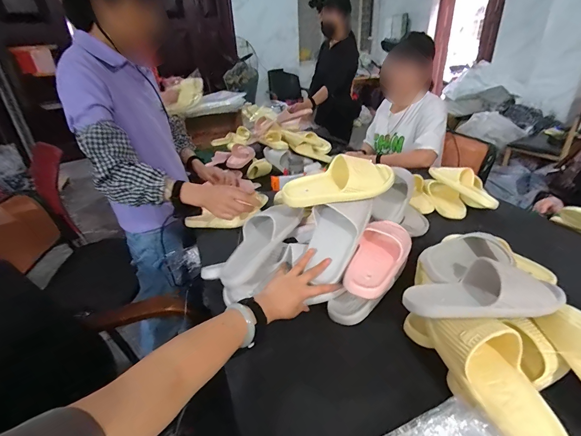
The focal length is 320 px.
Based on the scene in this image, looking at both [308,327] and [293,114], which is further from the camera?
[293,114]

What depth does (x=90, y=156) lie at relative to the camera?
74.9cm

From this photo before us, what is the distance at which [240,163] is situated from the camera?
1479 millimetres

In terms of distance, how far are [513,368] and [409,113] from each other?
1.233 m

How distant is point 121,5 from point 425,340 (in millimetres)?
1108

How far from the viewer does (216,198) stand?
2.397 ft

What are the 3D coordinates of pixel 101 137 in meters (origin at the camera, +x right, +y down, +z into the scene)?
(-0.446, -0.189, 0.745)

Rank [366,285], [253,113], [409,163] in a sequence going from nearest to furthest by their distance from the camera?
1. [366,285]
2. [409,163]
3. [253,113]

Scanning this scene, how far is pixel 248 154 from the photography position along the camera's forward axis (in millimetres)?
1530

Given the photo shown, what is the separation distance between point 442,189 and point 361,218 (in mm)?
563

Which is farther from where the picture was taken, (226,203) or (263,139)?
(263,139)

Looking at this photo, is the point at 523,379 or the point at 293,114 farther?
the point at 293,114

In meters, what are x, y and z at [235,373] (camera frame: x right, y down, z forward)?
(-0.098, 0.280, 0.569)

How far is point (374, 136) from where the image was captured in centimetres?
164.0

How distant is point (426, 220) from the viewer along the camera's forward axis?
36.75 inches

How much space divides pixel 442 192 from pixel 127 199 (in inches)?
37.64

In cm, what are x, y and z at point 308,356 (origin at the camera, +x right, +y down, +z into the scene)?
(3.5, 26.5, 60.1)

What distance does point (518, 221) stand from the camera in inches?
35.81

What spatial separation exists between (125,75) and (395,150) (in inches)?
45.10

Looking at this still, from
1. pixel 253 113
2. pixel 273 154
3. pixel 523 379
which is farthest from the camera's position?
pixel 253 113

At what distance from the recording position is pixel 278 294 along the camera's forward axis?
0.579 metres

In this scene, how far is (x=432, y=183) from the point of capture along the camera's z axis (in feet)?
3.598

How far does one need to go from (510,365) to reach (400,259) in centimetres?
24.2
